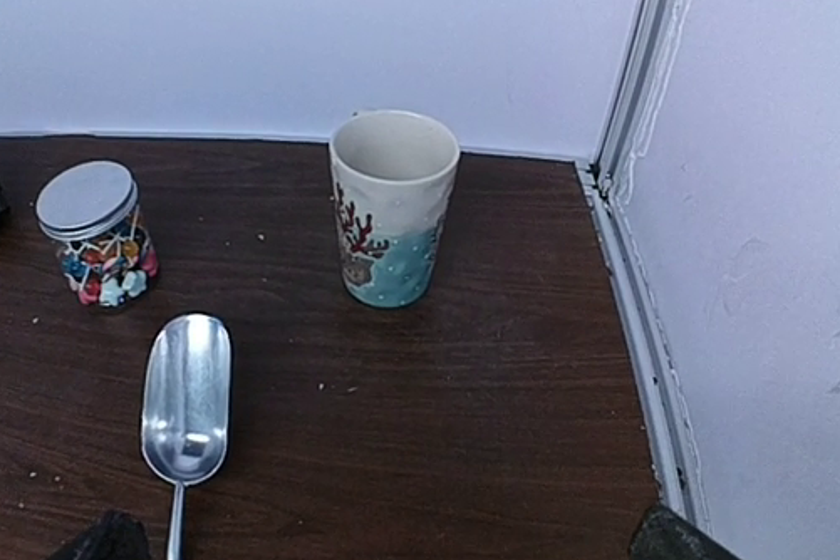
wondering how long the patterned mug is
15.6 centimeters.
Estimate the distance between the camera and the metal scoop.
34.8 centimeters.
Measured side to side, is the patterned mug larger than 4 centimeters? True or false?
True.
Distance from the patterned mug at x=393, y=208 to the metal scoop at x=186, y=393?
18.4 centimeters.
